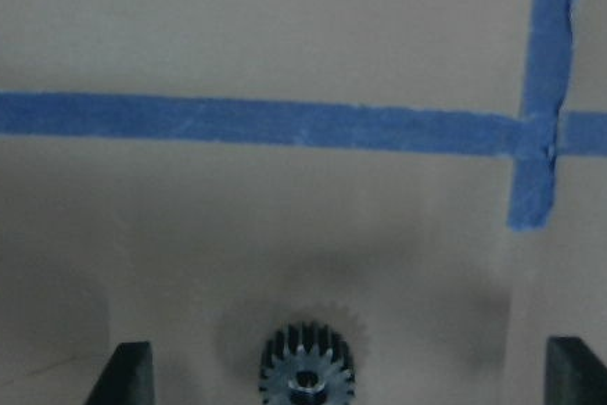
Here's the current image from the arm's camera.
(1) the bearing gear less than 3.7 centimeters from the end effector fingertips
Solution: Yes
